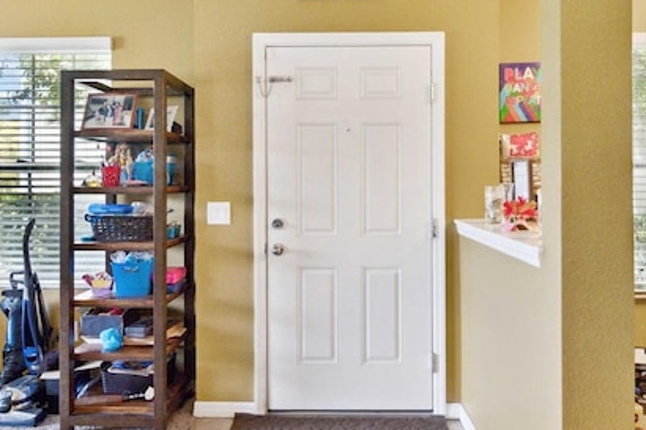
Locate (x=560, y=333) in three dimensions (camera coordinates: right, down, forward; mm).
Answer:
(696, 346, 1585)

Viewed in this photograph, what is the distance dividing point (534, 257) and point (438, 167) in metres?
1.25

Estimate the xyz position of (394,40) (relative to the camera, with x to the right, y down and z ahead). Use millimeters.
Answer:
(388, -946, 2918)

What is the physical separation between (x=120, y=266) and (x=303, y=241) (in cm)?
95

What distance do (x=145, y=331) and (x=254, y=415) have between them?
0.75m

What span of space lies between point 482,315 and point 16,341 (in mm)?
2574

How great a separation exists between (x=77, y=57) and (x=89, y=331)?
166cm

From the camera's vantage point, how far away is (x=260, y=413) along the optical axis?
117 inches

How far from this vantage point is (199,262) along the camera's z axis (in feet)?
9.91

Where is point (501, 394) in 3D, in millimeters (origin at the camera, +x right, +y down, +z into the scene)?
(735, 737, 2226)

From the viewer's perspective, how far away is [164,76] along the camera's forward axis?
269 cm

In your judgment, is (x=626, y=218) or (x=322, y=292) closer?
(x=626, y=218)

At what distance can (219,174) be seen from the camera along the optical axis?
9.86ft

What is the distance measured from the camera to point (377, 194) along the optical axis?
2.96 meters

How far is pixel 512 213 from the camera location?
235 centimetres

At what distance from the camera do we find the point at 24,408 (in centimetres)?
291

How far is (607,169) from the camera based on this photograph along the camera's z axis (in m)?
1.56

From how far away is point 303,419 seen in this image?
2.92 meters

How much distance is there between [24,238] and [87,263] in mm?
420

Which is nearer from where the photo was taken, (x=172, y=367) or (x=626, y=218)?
(x=626, y=218)
